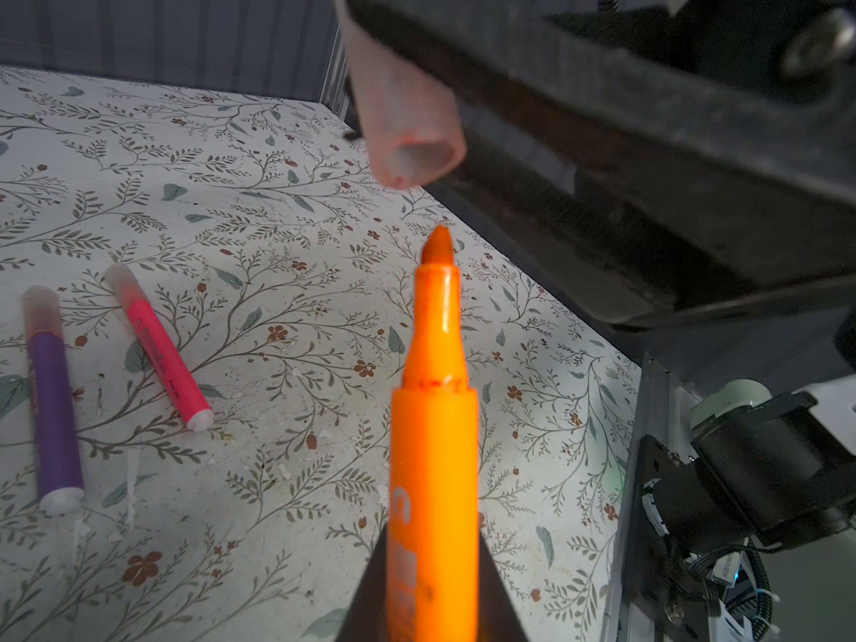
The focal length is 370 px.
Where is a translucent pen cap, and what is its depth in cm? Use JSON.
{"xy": [40, 298], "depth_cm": 22.3}
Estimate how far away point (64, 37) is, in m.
0.42
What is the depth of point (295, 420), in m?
0.26
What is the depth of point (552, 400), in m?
0.41
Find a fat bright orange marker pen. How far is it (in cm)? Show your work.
Position in the image: (443, 566)
Edge pixels: (392, 442), (477, 443)
Size in the image = √((477 - 392)² + (443 - 442)²) = 85 px
Actual size ≈ 1.4 cm
Distance from the camera = focal length × actual size / size in the image = 370 × 1.4 / 85 = 6.1 cm
